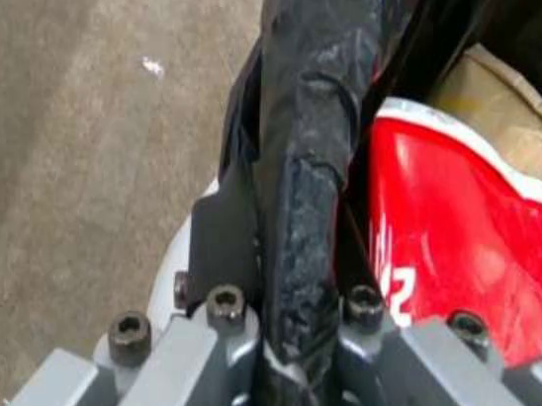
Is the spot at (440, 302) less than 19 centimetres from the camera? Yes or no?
yes
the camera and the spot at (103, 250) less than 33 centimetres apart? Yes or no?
no
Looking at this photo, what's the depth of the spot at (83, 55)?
~56.5 centimetres
